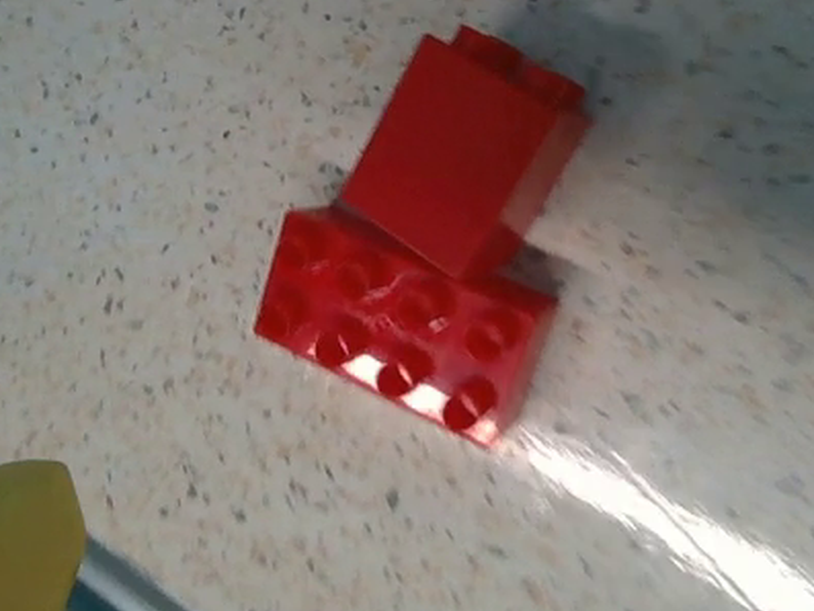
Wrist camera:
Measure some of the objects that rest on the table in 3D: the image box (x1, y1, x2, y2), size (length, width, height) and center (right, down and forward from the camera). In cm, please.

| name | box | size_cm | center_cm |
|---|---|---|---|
| red toy brick | [340, 27, 588, 279] | [4.3, 3.4, 3.1] | [1.6, -3.2, 16.6] |

